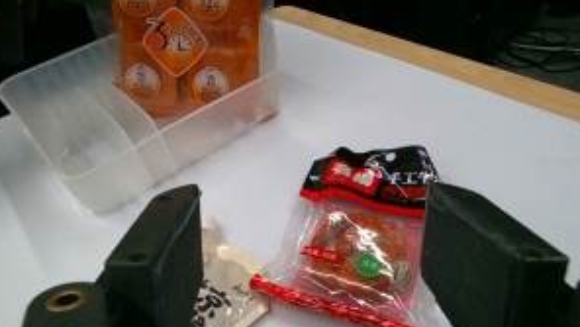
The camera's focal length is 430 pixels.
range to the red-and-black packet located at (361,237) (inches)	11
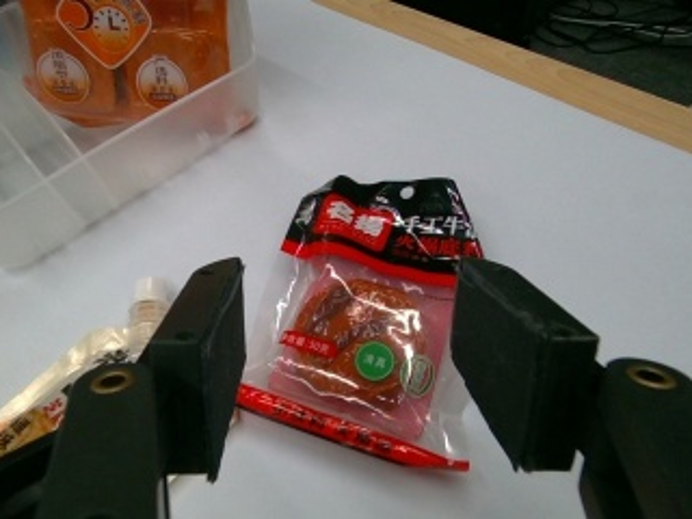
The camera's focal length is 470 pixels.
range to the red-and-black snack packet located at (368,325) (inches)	9
